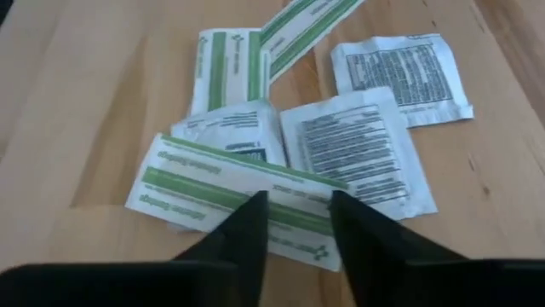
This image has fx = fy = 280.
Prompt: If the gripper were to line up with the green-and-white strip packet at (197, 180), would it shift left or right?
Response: Left.

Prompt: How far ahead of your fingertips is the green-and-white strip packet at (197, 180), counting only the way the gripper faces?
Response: 14 millimeters.

